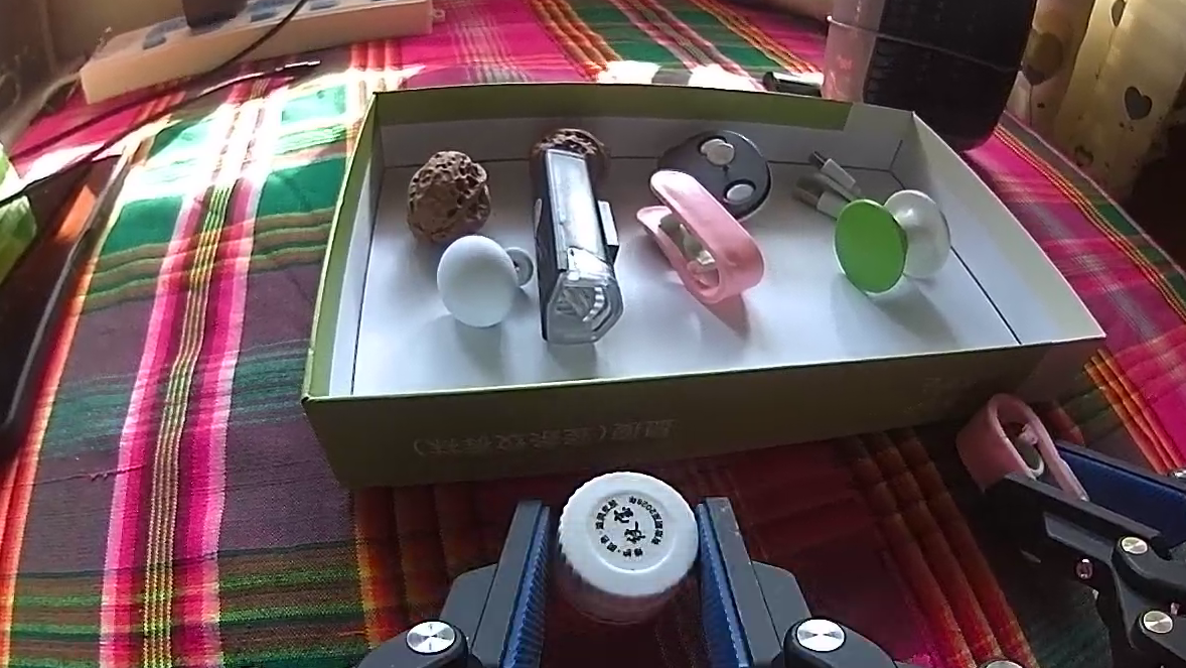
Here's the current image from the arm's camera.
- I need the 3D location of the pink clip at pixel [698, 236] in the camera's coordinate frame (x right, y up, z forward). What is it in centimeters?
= (2.3, 3.7, 18.6)
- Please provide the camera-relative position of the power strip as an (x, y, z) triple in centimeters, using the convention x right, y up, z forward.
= (-14.9, 21.4, 31.6)
